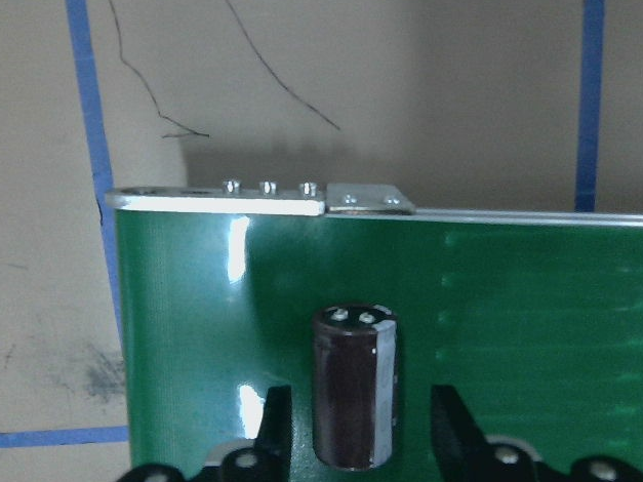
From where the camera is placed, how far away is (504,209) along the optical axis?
0.789ft

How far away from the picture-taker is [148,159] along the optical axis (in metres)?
0.241

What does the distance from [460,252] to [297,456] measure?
10.6 centimetres

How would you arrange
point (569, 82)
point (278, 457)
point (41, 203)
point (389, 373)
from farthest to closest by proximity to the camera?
1. point (41, 203)
2. point (569, 82)
3. point (389, 373)
4. point (278, 457)

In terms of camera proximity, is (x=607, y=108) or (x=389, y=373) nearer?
(x=389, y=373)

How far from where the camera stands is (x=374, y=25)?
225mm

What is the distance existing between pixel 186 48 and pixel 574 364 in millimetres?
221

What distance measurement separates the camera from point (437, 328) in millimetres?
182

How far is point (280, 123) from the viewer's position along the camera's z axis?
0.236 m

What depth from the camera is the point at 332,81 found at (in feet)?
0.758

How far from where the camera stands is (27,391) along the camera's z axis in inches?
10.70

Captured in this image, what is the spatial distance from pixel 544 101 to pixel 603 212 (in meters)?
0.065

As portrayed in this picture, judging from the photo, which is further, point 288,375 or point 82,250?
point 82,250

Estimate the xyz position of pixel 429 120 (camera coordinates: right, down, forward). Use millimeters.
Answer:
(53, -59, 233)

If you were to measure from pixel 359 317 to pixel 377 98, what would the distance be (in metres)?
0.115

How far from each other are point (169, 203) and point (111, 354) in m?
0.137

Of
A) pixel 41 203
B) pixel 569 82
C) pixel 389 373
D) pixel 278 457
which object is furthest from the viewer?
pixel 41 203

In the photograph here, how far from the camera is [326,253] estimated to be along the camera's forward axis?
176mm

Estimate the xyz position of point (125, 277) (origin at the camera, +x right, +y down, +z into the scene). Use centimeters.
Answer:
(-7.5, 1.4, 18.1)

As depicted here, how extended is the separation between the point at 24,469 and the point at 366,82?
0.297m

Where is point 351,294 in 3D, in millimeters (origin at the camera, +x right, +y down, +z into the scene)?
(11, 20, 179)

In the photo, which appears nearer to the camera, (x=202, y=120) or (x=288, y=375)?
(x=288, y=375)

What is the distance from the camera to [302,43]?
228 millimetres
